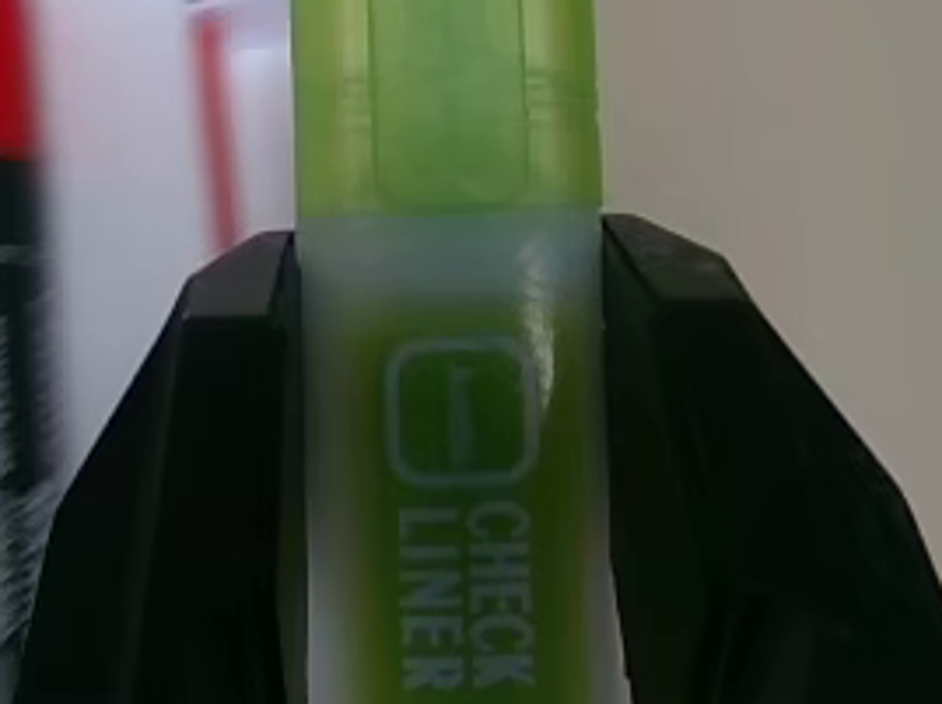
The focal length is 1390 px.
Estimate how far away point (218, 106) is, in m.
0.185
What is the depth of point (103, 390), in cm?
17.9
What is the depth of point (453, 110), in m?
0.106
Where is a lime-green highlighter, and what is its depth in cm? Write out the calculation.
Pixel: (463, 663)
Edges: (304, 317), (598, 311)
Size in the image = √((598 - 304)² + (317 - 311)²) = 294 px
Physical size ≈ 2.2 cm
Distance = focal length · physical size / size in the image = 1390 · 2.2 / 294 = 10.4 cm
